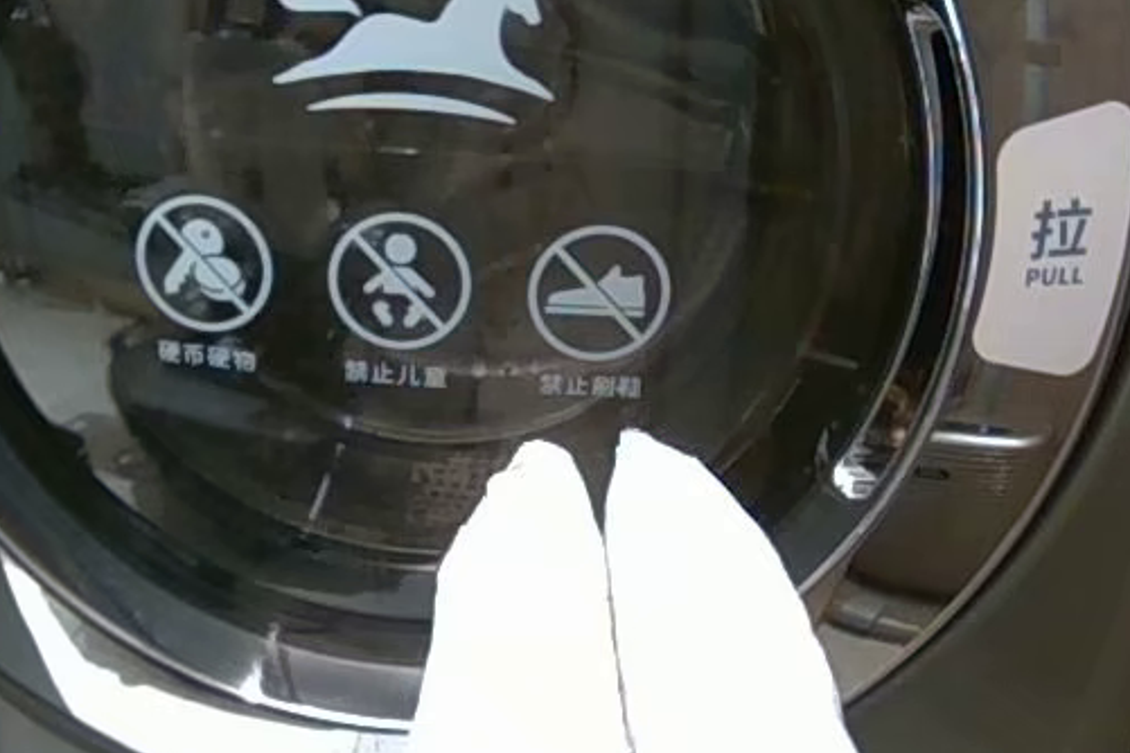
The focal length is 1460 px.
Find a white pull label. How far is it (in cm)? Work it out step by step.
Pixel: (1067, 158)
Edge pixels: (1040, 373), (1075, 114)
Size in the image = sqrt((1075 - 1040)^2 + (373 - 114)^2) = 261 px
Actual size ≈ 9.4 cm
Distance = focal length * actual size / size in the image = 1460 * 9.4 / 261 = 52.6 cm
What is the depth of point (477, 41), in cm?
51.0
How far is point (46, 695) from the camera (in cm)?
66.3
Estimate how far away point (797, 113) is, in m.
0.518
